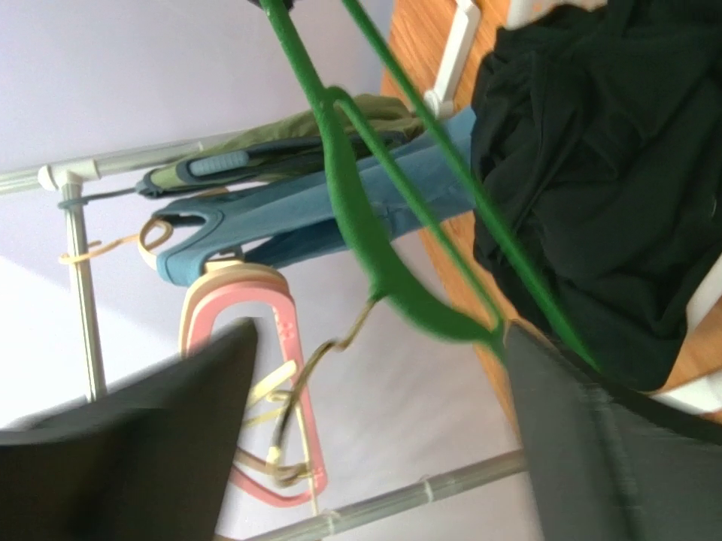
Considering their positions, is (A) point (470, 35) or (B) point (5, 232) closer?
(A) point (470, 35)

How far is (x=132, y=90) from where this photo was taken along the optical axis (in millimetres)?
916

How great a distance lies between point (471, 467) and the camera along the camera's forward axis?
0.51 metres

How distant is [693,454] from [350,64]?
3.507 feet

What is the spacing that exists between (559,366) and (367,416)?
0.76m

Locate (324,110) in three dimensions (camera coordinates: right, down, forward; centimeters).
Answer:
(-1.5, -6.8, 20.8)

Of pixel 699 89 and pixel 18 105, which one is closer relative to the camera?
pixel 699 89

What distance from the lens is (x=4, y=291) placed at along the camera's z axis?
874 millimetres

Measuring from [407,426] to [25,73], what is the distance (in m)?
0.86

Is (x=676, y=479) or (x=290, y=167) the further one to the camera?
(x=290, y=167)

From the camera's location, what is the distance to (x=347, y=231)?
0.20 metres

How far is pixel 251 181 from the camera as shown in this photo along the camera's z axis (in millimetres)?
584

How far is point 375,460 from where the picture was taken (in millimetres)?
799

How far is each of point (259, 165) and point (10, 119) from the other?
0.62 m

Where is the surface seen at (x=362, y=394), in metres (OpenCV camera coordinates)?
(0.004, 0.217, 0.852)

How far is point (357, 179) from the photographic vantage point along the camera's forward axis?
0.669 ft

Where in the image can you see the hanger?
(373,225)

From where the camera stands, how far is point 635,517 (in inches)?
2.70
